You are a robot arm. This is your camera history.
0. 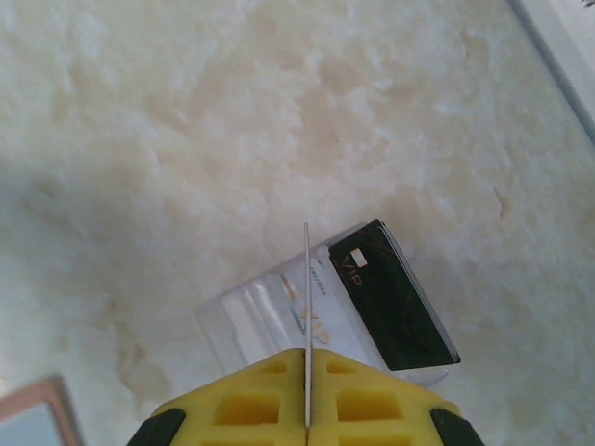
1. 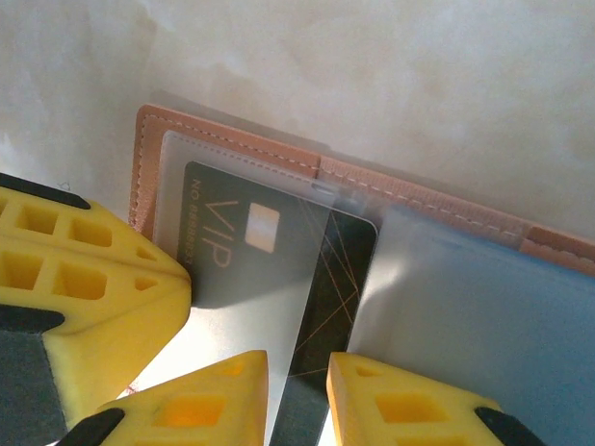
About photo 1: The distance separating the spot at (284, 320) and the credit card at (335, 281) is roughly nineteen millimetres.
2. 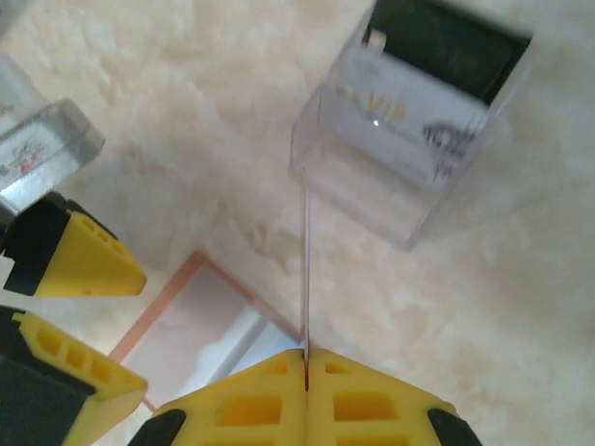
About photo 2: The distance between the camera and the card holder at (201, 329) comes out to two hundred sixty-four millimetres.
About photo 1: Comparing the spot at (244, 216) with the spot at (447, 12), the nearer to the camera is the spot at (447, 12).
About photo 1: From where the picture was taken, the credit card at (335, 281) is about eighty-seven millimetres away.
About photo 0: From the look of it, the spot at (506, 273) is three hundred seven millimetres from the camera.
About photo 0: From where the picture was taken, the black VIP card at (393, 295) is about two hundred twenty millimetres away.
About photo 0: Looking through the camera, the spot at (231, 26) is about three hundred twenty-one millimetres away.
